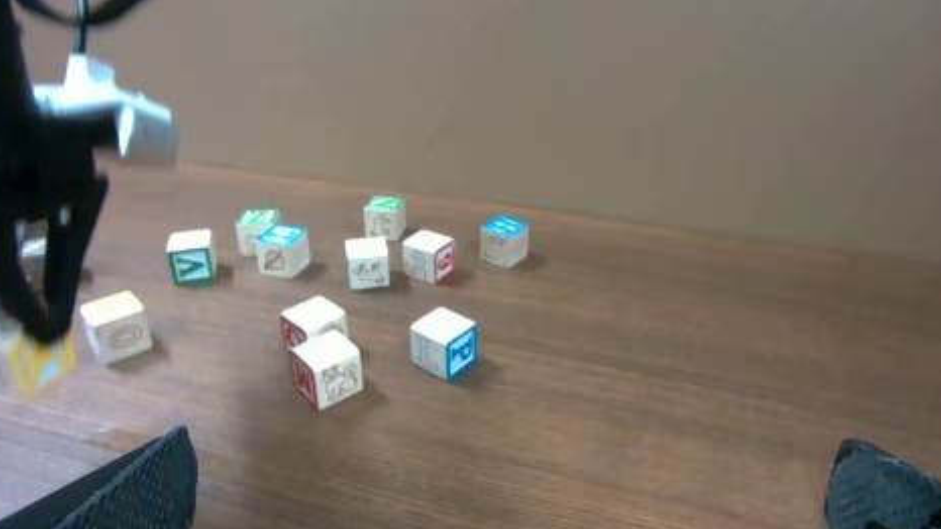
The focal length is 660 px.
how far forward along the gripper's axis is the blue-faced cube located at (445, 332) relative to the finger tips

Looks like 26.5 centimetres.

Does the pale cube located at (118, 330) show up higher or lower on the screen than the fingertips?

The pale cube located at (118, 330) is higher in the image.

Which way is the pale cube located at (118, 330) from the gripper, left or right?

My answer: left.

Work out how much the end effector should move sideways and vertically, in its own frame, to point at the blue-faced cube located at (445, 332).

Move 4.3 centimetres to the left and 15.1 centimetres down.

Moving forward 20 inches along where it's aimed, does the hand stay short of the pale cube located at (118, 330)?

no

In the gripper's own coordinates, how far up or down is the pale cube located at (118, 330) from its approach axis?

The up/down move of the end effector in its own frame that lines it up with the pale cube located at (118, 330) is 15.3 centimetres down.

